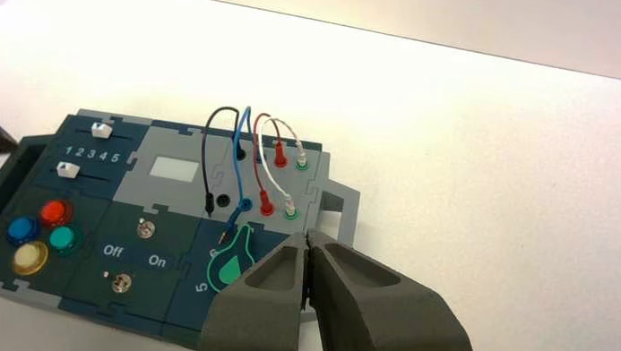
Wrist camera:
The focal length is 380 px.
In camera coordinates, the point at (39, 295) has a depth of 32.8 centimetres.
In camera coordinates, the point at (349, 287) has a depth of 8.9 centimetres.
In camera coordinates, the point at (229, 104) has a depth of 56.2 centimetres.
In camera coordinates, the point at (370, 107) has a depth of 55.6 centimetres.
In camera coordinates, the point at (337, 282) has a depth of 9.5 centimetres.
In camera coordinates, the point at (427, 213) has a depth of 46.6 centimetres.
